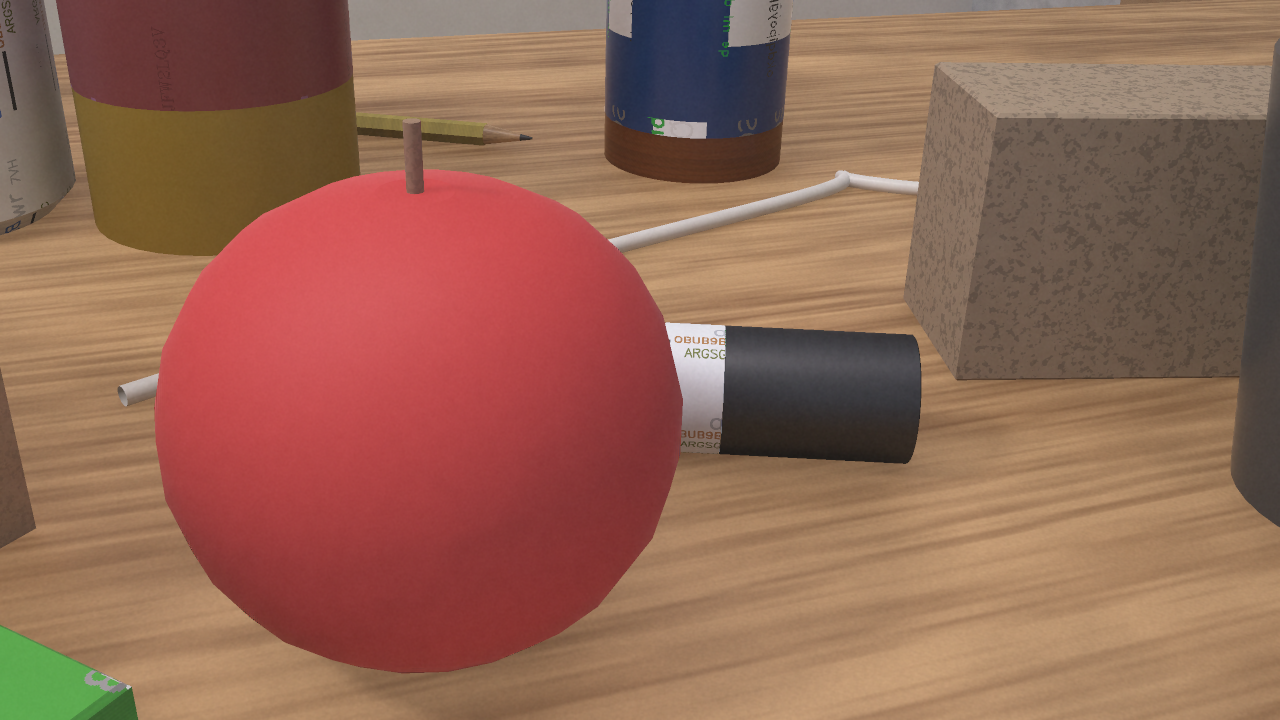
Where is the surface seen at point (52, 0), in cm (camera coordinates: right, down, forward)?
(-119.0, -72.8, 255.5)

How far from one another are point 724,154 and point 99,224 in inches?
7.41

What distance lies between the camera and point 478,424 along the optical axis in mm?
158

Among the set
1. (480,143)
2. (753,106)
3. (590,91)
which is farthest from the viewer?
(590,91)

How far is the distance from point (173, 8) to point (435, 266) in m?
0.19

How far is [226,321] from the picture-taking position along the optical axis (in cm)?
16.5

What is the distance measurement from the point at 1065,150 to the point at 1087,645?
4.31 inches

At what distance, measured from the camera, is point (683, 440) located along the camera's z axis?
24.7cm

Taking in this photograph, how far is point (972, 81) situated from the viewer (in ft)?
0.93

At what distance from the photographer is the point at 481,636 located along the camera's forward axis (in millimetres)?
171

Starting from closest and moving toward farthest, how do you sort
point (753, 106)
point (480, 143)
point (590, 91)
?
point (753, 106)
point (480, 143)
point (590, 91)

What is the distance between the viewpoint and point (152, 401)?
0.27 meters

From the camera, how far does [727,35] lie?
388 mm

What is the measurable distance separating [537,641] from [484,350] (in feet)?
0.16

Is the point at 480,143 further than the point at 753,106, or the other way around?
the point at 480,143

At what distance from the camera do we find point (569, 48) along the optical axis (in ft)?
1.88

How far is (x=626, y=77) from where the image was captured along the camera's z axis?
403 millimetres

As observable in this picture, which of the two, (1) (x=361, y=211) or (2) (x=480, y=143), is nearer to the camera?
(1) (x=361, y=211)

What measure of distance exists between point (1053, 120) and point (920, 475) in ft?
0.26

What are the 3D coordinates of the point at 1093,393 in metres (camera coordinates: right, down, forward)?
(0.103, 0.008, 0.286)

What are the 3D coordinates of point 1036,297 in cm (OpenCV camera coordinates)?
(8.8, -1.4, 28.0)

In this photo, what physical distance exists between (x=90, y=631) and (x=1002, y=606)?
150 millimetres

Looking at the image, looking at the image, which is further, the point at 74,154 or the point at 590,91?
the point at 590,91
